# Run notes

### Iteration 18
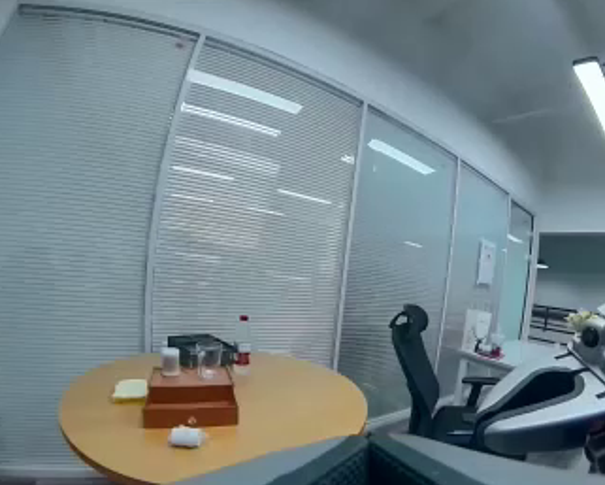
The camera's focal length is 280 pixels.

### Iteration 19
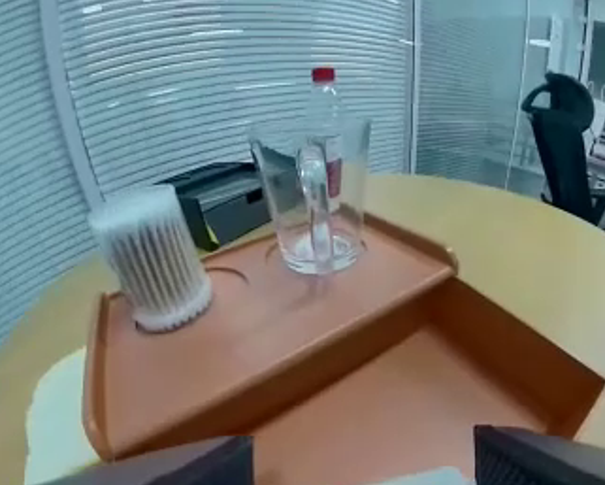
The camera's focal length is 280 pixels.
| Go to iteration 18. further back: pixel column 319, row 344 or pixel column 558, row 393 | Pixel column 319, row 344 |
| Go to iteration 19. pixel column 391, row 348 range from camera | 0.2 m |
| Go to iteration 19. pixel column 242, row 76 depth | 0.7 m |
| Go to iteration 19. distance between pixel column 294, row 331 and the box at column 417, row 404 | 0.1 m |
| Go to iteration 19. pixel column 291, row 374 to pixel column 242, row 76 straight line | 0.8 m |
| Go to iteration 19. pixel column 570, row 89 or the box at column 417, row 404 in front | The box at column 417, row 404 |
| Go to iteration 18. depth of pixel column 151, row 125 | 1.4 m |
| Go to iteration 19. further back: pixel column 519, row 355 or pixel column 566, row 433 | Pixel column 519, row 355 |
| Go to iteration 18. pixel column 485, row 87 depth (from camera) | 2.4 m |
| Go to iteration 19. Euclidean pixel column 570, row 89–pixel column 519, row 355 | 0.9 m |
